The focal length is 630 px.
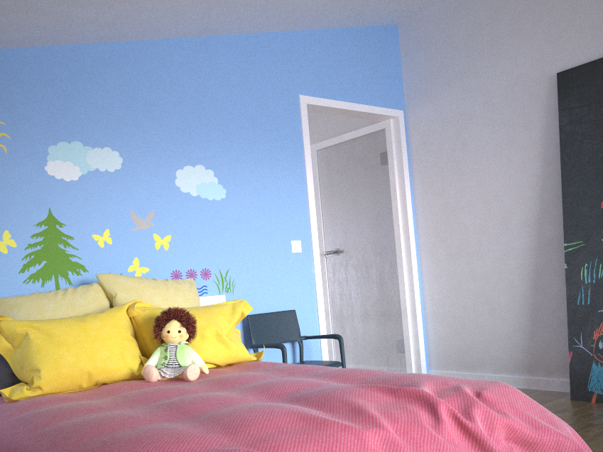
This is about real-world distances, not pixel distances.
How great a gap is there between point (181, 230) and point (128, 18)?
3.84ft

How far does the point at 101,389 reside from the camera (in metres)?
2.51

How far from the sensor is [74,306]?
2941 millimetres

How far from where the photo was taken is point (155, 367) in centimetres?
259

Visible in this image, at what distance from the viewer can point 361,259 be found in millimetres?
5254

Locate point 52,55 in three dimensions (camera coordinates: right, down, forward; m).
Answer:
(-1.31, -0.89, 3.38)

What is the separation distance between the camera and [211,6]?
11.4 feet

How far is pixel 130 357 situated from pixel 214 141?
165 centimetres

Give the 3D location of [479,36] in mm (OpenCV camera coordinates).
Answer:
(1245, -1319, 4512)

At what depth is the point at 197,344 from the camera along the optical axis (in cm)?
285

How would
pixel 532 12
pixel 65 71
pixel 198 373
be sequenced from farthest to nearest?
1. pixel 532 12
2. pixel 65 71
3. pixel 198 373

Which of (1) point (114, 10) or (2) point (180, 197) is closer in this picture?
(1) point (114, 10)

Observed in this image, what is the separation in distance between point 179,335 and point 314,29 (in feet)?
8.88

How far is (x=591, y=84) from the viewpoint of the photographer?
3827mm

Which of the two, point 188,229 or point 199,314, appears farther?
point 188,229

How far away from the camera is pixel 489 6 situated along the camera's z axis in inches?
175

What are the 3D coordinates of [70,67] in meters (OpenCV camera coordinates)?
(-1.23, -0.85, 3.43)

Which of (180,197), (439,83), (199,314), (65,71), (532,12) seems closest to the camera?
(199,314)

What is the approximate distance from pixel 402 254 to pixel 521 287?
1.00 m

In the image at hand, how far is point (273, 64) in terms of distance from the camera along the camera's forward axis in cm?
429

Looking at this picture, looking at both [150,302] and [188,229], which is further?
[188,229]

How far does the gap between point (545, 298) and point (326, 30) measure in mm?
2408

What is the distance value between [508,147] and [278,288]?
1.83m
